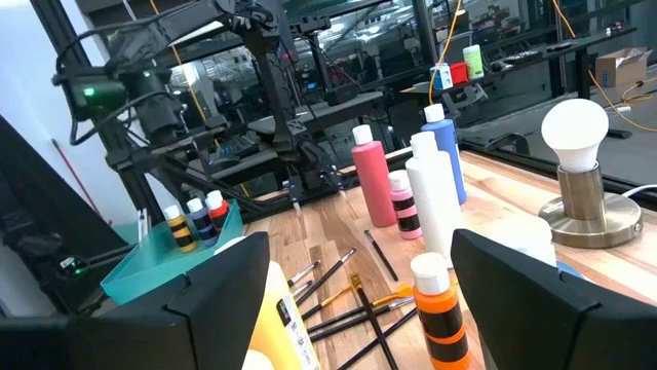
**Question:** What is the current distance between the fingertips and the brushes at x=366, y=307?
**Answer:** 28.7 cm

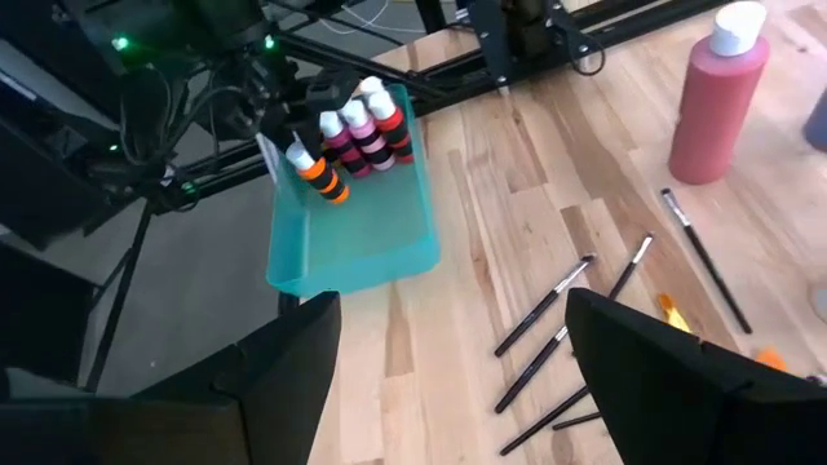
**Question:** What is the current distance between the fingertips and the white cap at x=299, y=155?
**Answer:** 39.5 cm

